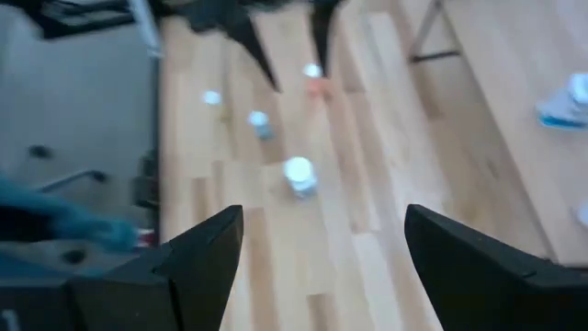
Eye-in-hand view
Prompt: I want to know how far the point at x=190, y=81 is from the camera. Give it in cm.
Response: roughly 64 centimetres

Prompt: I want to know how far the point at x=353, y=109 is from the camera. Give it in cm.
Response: roughly 57 centimetres

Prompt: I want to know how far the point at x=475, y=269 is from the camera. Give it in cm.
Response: roughly 7 centimetres

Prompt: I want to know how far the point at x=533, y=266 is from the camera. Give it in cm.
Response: roughly 6 centimetres

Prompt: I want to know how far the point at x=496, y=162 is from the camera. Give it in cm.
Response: roughly 51 centimetres

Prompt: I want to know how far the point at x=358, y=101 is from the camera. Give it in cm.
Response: roughly 58 centimetres

